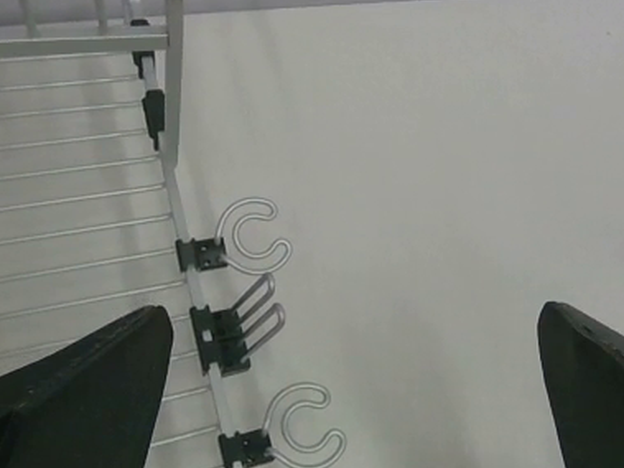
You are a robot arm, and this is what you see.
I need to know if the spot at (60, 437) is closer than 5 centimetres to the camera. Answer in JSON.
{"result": false}
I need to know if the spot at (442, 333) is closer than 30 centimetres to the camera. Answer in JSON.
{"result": false}
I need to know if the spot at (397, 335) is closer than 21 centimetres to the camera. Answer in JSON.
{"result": false}
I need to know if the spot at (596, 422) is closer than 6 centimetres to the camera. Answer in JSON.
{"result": false}
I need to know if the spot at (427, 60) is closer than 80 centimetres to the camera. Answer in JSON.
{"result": true}
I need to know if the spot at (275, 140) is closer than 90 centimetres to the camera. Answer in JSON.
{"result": true}
